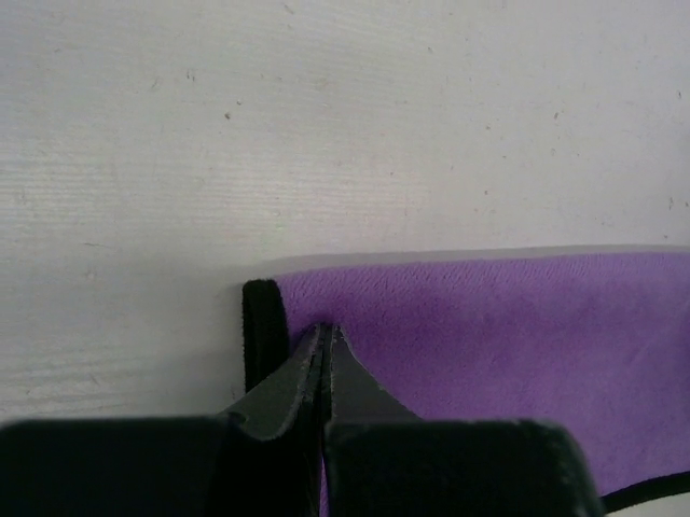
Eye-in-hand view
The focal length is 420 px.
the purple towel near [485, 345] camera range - 18.7 cm
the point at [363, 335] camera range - 16.5 cm
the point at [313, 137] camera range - 16.6 cm
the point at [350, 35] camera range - 17.1 cm
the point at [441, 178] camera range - 18.9 cm
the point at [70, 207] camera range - 13.7 cm
